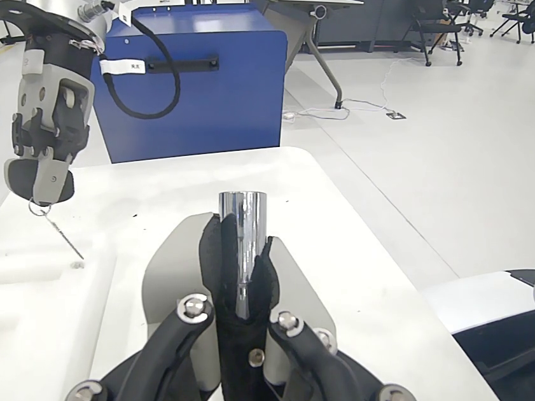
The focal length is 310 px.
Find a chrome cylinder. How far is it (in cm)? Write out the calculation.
Location: (247, 206)
Opposite edges: (242, 191), (242, 318)
Apparent size = 318 - 191 = 127 px
Physical size ≈ 5.2 cm
Depth = focal length * physical size / apparent size = 310 * 5.2 / 127 = 12.7 cm
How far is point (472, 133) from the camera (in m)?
2.16
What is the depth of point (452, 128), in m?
2.21
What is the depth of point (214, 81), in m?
0.61
